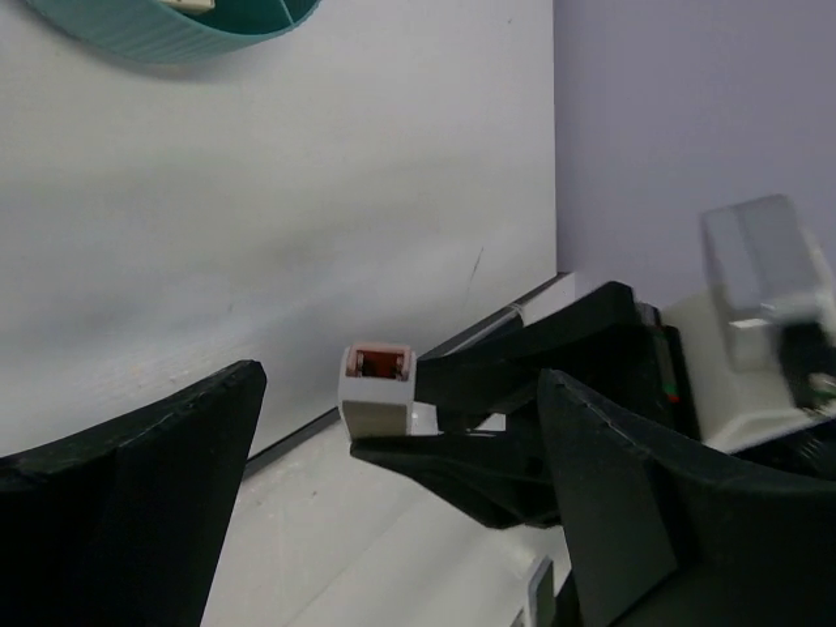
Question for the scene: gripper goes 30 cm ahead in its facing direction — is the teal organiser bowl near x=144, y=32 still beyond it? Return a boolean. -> false
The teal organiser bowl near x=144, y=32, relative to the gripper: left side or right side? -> left
